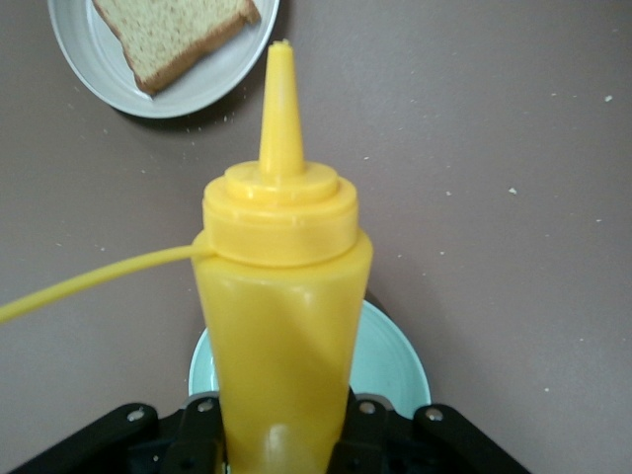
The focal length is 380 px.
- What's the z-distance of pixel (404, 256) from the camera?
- About 12.0 in.
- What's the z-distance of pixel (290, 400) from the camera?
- About 3.8 in.
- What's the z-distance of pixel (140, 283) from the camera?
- About 13.9 in.
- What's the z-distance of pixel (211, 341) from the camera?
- About 3.8 in.
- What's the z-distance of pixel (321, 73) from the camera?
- About 11.9 in.
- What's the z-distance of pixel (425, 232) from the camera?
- About 11.8 in.
